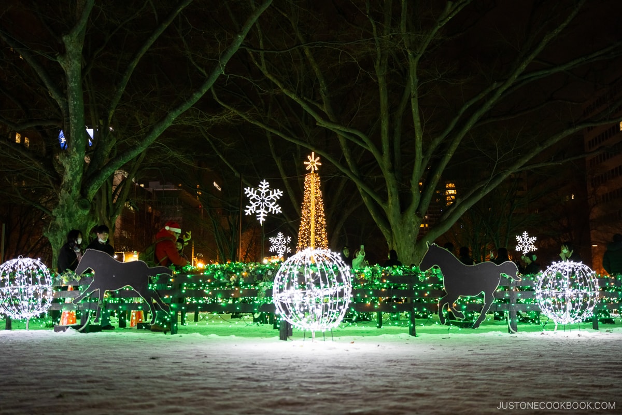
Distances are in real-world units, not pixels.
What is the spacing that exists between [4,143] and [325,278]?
41.2 ft

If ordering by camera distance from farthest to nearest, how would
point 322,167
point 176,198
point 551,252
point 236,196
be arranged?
1. point 176,198
2. point 551,252
3. point 236,196
4. point 322,167

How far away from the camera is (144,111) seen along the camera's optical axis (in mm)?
23750

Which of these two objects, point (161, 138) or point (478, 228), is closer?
point (161, 138)

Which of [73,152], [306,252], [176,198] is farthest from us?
[176,198]

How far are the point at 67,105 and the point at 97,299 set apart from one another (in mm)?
6974

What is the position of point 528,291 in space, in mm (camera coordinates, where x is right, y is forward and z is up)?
(4511, 13852, -1747)

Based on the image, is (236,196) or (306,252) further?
(236,196)

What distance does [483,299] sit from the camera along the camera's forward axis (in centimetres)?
1484

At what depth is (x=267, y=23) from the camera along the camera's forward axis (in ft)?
83.3

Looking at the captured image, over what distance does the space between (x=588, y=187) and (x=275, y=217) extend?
4537 cm

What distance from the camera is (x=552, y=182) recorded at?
135 ft

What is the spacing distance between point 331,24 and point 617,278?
46.8 feet

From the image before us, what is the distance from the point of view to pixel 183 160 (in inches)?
928

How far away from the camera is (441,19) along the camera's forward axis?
70.9 ft

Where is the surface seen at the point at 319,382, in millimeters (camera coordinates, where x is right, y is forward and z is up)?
(86, 6727, -1757)

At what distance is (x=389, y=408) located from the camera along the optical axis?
17.7ft

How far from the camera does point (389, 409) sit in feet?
17.6

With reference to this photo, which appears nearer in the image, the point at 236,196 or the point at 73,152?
the point at 73,152

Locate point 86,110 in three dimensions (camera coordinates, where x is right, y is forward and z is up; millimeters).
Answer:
(-8635, 25719, 3724)

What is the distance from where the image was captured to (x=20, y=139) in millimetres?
47531

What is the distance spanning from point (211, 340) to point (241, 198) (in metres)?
18.6

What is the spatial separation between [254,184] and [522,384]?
2722 centimetres
